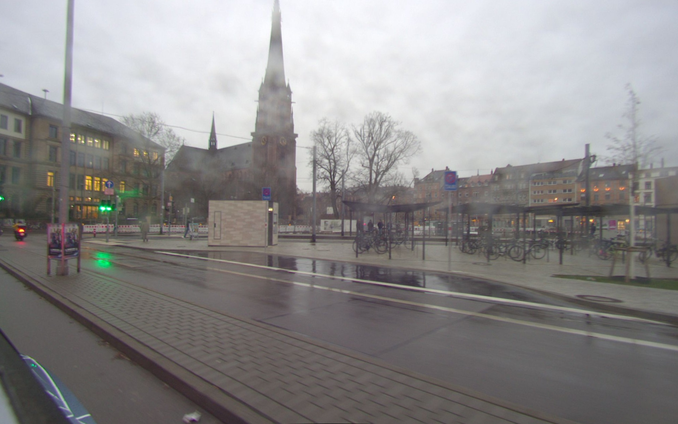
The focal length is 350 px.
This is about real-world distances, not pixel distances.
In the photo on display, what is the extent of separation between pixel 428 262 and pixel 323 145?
178ft

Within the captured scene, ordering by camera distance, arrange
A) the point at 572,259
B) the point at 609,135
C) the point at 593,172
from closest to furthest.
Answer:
1. the point at 609,135
2. the point at 572,259
3. the point at 593,172

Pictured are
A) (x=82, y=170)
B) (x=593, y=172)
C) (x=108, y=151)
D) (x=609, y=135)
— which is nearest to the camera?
(x=609, y=135)

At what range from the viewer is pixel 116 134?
63170 mm

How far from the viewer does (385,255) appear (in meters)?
17.9

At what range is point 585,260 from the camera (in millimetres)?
16410

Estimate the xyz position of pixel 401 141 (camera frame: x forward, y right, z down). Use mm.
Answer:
(62496, 11983, -11927)

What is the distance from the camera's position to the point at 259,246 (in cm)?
2131

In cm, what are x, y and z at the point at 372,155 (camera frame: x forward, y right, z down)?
(6366, 707, -967)

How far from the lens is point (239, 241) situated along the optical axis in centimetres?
2147

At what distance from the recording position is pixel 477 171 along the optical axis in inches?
443

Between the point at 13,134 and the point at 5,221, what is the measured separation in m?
15.2

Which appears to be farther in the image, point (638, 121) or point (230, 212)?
point (230, 212)

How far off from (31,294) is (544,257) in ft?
62.0

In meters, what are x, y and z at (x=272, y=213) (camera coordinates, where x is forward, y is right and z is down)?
(22.83, -3.94, 0.19)

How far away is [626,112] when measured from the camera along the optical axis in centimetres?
1081

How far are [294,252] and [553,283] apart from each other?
1297 cm

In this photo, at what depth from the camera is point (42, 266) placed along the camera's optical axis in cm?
1066

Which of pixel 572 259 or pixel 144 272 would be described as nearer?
pixel 144 272

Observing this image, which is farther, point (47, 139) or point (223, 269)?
point (47, 139)

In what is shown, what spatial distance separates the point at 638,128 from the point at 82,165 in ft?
313

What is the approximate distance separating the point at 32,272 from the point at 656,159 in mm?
17608

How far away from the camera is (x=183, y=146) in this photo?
6599 cm
